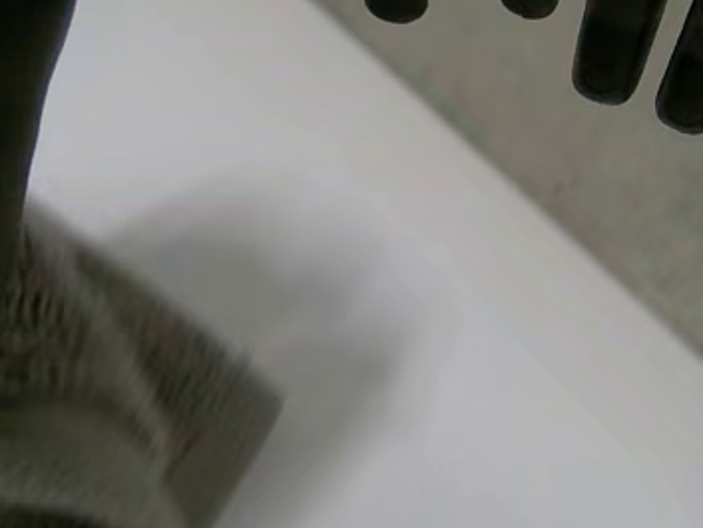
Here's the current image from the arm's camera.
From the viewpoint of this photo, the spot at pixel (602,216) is 51.4 centimetres away.
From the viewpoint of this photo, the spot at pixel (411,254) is 34.7 centimetres away.
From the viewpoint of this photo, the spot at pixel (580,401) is 34.7 centimetres away.
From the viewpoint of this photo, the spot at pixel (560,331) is 39.1 centimetres away.
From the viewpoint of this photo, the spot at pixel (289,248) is 28.8 centimetres away.
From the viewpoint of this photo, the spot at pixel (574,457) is 30.5 centimetres away.
